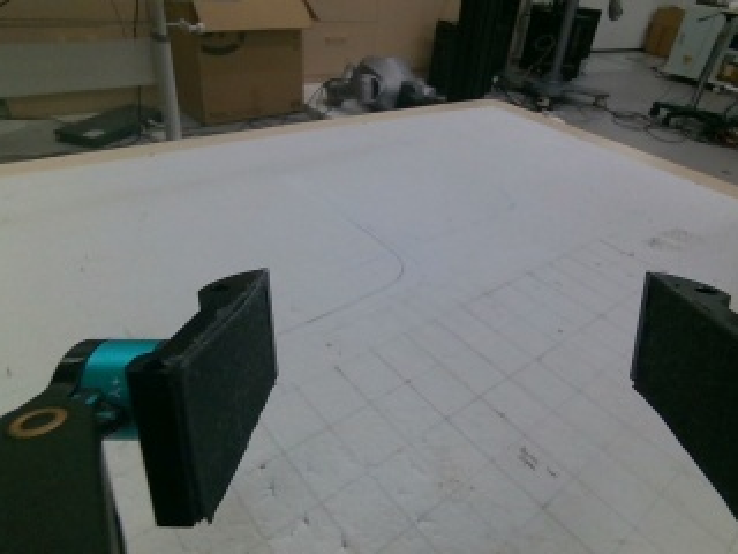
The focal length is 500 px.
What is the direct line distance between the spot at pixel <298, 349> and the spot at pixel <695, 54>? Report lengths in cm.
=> roughly 475.5 centimetres
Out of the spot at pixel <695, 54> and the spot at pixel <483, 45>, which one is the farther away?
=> the spot at pixel <695, 54>
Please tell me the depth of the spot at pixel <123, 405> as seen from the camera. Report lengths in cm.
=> roughly 7.6 centimetres
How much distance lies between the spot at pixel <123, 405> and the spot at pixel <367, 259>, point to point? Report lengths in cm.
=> roughly 21.9 centimetres
